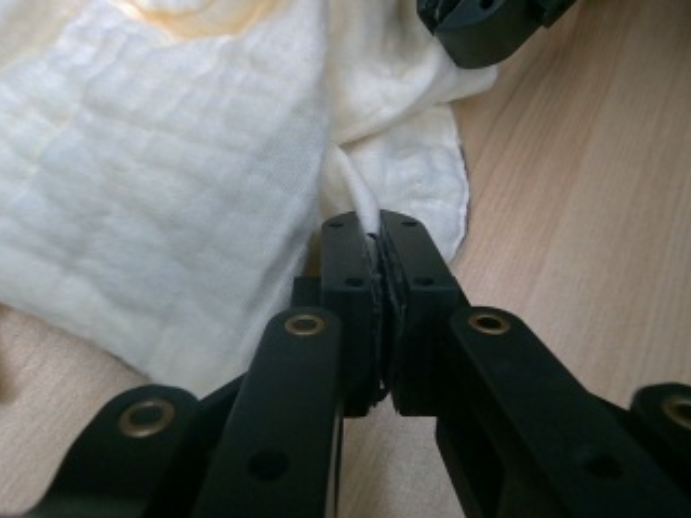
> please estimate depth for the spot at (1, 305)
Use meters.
0.102 m.
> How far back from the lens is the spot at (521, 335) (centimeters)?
6.8 cm.
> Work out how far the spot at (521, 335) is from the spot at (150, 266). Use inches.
2.7 in.
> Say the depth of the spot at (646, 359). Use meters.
0.121 m.
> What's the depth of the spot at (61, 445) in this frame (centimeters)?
9.5 cm.
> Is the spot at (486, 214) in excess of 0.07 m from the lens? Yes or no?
Yes.
